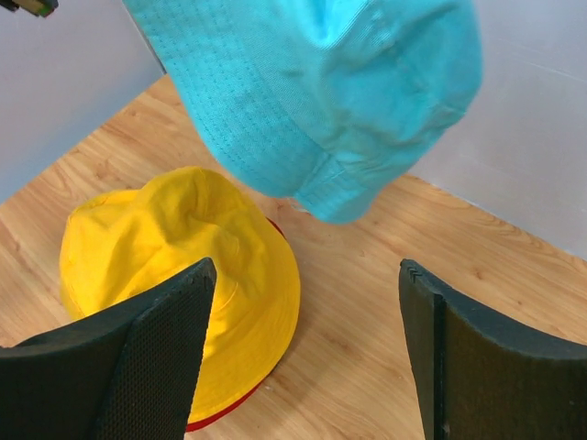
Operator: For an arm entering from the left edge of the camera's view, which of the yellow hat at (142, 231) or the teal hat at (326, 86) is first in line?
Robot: the yellow hat
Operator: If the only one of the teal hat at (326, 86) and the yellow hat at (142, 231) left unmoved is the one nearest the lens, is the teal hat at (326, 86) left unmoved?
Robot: yes
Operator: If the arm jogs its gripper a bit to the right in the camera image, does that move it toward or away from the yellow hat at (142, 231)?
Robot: away from
